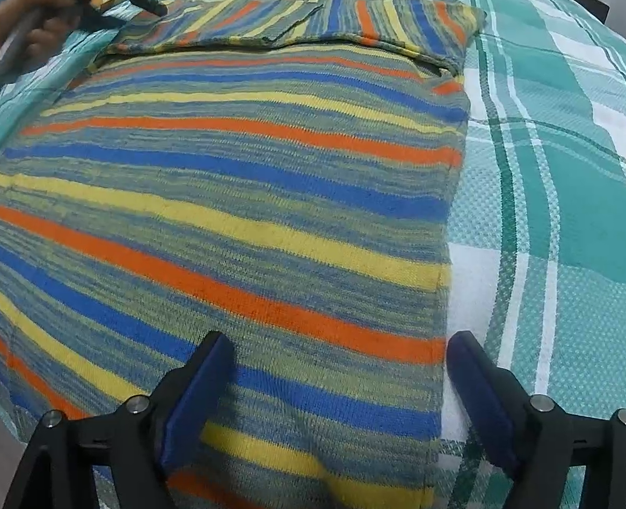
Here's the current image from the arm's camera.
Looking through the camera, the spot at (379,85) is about 6.5 in away.
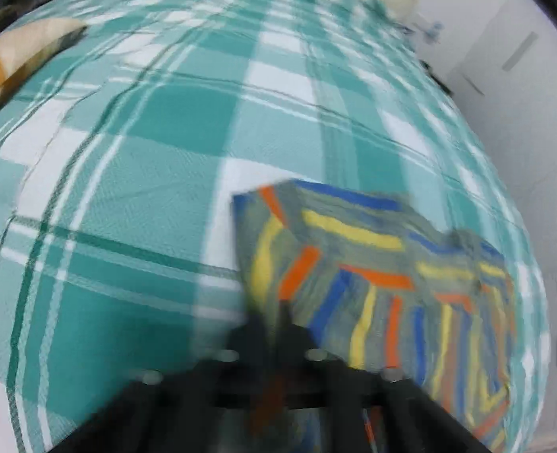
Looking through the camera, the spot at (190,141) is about 5.8 in away.
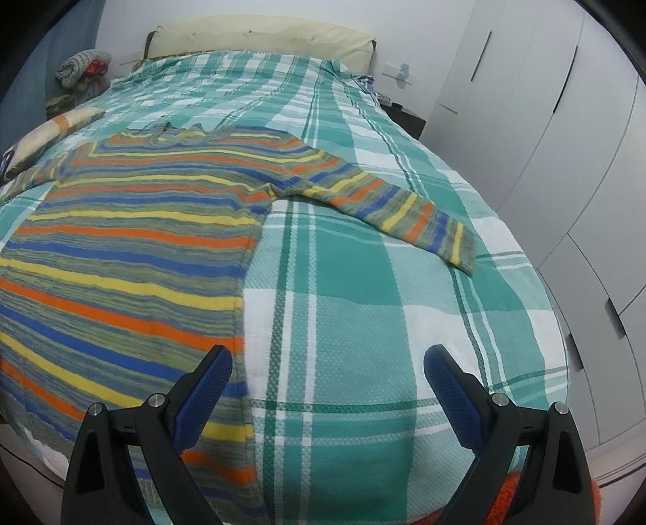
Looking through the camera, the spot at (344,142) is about 16.3 in away.
